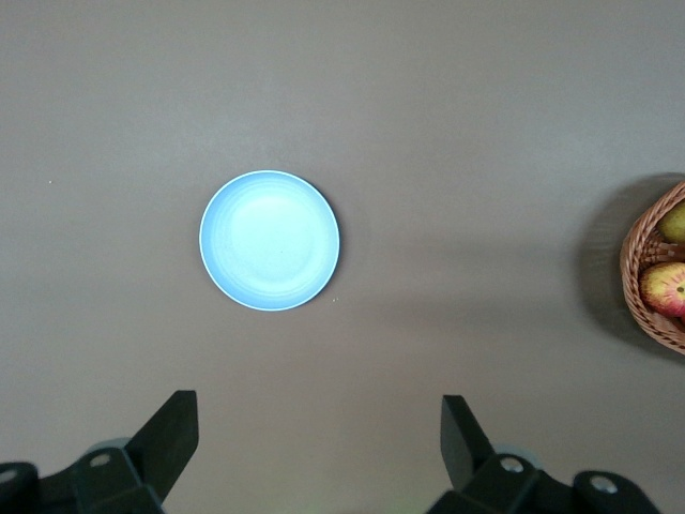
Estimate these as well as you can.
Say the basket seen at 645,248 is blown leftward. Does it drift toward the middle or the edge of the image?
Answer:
the middle
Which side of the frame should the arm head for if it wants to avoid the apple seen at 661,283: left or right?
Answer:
left
